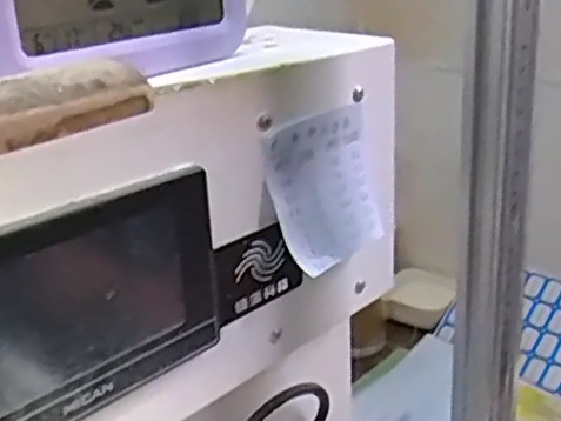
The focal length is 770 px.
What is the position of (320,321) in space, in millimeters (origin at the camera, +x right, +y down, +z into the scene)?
(22, 60, 417)

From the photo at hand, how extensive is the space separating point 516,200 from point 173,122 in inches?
6.66

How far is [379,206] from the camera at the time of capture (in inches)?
16.90

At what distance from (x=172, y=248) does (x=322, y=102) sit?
0.112m

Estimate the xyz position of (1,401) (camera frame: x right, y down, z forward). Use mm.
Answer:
(-98, 68, 283)

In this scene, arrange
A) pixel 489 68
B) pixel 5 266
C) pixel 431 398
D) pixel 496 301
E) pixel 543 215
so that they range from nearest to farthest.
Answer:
pixel 5 266 < pixel 489 68 < pixel 496 301 < pixel 431 398 < pixel 543 215

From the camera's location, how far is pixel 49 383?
295 millimetres

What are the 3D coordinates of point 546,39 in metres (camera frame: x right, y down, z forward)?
(0.224, -0.144, 0.628)

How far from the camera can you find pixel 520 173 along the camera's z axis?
361mm

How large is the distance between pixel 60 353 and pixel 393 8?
0.605 meters

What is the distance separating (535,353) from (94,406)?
500 millimetres

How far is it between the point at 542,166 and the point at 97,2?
0.602m

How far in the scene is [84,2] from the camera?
307mm

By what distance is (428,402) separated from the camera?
651mm

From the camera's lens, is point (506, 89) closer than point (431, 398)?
Yes

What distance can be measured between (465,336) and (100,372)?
18.8 cm

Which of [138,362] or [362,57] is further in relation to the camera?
[362,57]

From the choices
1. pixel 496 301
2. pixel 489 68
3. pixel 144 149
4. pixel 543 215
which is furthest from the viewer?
pixel 543 215

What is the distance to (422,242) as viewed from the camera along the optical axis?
834 mm

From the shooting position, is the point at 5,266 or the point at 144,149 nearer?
the point at 5,266

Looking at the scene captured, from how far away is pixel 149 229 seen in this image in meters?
0.316

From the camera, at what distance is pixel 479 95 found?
1.156ft

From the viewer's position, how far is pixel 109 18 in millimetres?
317
